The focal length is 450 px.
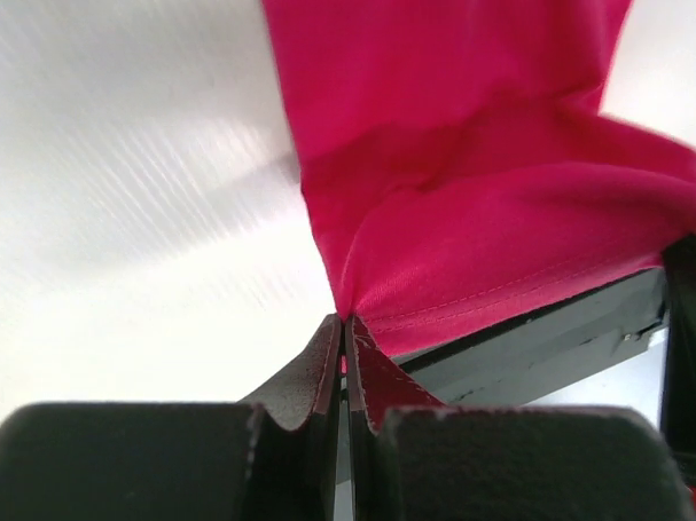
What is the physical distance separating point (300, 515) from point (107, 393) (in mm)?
252

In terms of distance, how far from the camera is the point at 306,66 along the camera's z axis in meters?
0.175

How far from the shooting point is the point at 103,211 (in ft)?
0.627

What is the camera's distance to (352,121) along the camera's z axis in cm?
19.4

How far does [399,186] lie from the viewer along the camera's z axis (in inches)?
8.20

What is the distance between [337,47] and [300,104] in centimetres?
2.6

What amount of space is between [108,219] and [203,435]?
0.625 feet

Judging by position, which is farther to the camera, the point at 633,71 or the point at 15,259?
the point at 633,71

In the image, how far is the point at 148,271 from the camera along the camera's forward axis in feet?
0.710

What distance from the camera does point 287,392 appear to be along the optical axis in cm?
8.2

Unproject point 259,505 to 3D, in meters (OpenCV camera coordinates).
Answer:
(-0.007, 0.020, 0.035)

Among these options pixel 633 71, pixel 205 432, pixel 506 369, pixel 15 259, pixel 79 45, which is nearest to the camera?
pixel 205 432

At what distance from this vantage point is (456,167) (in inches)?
8.21

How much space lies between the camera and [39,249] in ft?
0.635

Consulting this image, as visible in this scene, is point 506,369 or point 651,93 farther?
point 506,369

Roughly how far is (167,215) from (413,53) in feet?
0.413

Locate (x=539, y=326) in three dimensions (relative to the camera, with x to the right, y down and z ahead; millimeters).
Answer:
(149, 52, 346)

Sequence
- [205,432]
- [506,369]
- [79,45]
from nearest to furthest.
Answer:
[205,432] < [79,45] < [506,369]

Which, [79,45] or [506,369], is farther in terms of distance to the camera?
[506,369]

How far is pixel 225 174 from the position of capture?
19.6cm

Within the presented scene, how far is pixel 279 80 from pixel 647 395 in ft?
1.772

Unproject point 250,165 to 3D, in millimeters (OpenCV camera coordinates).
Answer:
(-42, -41, 197)

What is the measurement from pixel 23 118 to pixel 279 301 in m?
0.142
